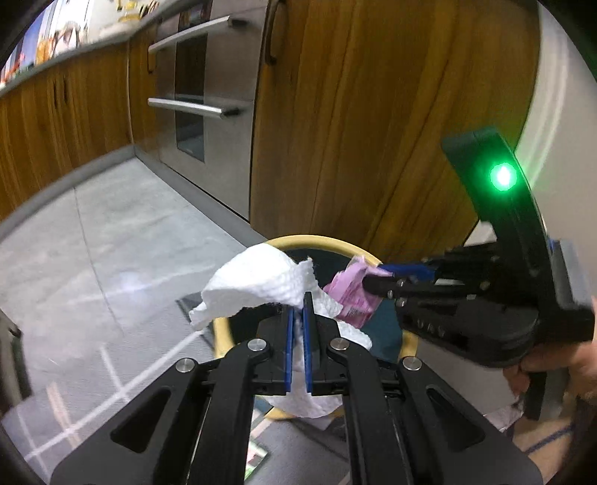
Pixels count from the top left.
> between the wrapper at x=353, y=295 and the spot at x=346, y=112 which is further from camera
The spot at x=346, y=112.
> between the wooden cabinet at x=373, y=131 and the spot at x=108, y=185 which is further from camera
The spot at x=108, y=185.
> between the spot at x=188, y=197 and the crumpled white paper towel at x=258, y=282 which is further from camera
The spot at x=188, y=197.
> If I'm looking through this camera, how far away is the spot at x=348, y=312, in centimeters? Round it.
20 centimeters.
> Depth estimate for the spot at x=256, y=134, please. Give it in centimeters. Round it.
43 centimeters.
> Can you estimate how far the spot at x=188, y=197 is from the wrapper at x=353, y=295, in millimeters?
796 millimeters.
